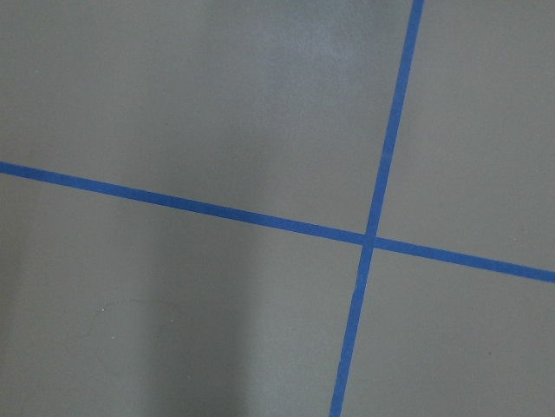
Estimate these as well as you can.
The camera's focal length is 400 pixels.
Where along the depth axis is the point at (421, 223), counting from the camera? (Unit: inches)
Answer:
14.4in
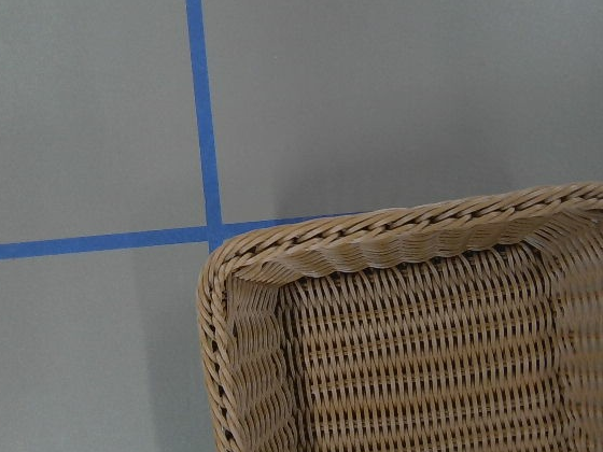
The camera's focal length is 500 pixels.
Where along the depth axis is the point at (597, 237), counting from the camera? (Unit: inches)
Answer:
10.8in
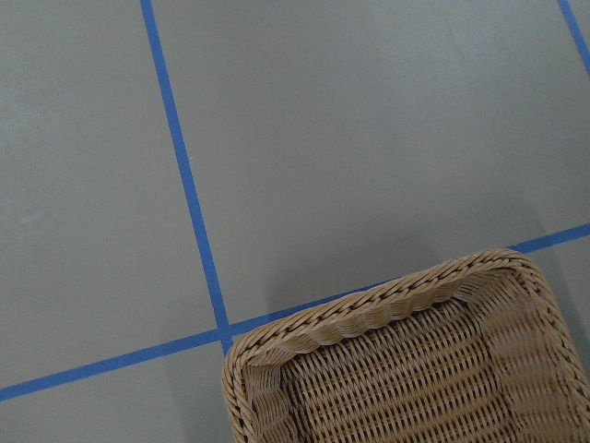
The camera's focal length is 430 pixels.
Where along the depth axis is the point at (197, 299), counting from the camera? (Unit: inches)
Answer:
14.7in
